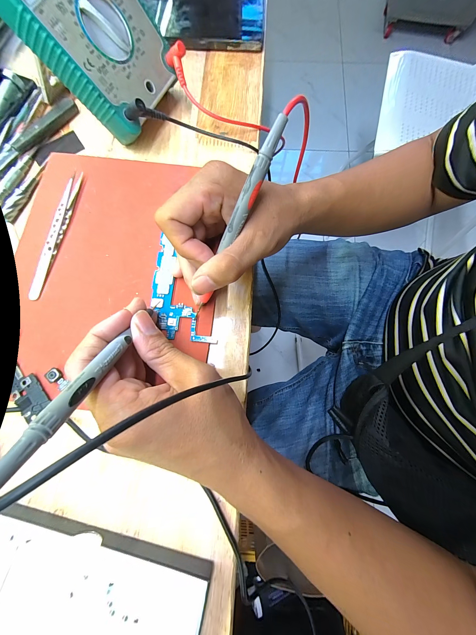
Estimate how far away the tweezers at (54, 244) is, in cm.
21.9
